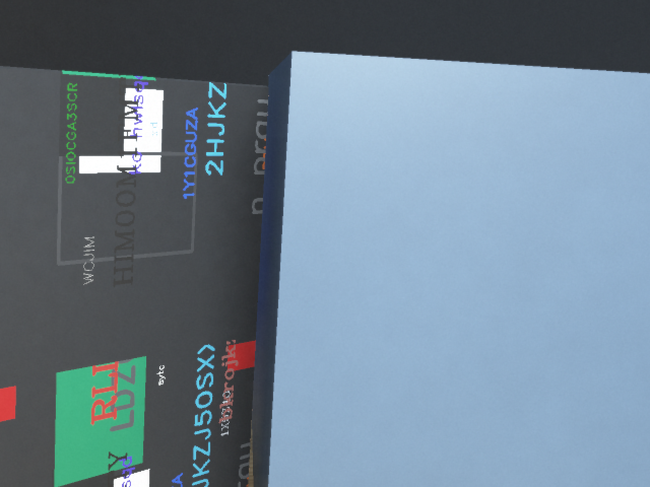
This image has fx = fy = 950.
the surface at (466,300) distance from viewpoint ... 32.5 cm.
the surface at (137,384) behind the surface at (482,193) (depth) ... 8.0 cm.
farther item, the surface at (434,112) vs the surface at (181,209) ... The surface at (181,209).
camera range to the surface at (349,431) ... 32.9 cm.
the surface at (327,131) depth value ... 31.3 cm.
